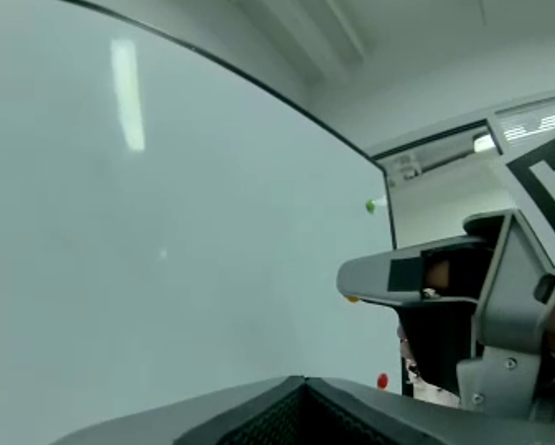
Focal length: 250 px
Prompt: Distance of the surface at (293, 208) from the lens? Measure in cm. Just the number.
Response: 41.9

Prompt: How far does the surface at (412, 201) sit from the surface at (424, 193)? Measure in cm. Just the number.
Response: 19.9

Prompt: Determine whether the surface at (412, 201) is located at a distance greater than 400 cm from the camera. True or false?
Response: false

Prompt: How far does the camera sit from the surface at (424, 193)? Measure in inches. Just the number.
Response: 123.1

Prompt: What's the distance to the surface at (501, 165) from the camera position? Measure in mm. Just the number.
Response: 95

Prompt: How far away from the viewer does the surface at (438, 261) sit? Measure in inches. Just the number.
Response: 4.6

